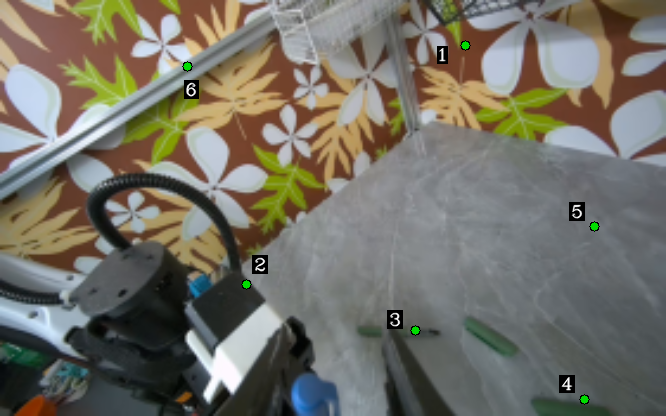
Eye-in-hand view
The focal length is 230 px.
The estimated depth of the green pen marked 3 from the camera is 34.0cm.
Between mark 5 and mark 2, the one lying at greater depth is mark 5.
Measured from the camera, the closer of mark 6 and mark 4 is mark 4.
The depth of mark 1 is 50.1cm.
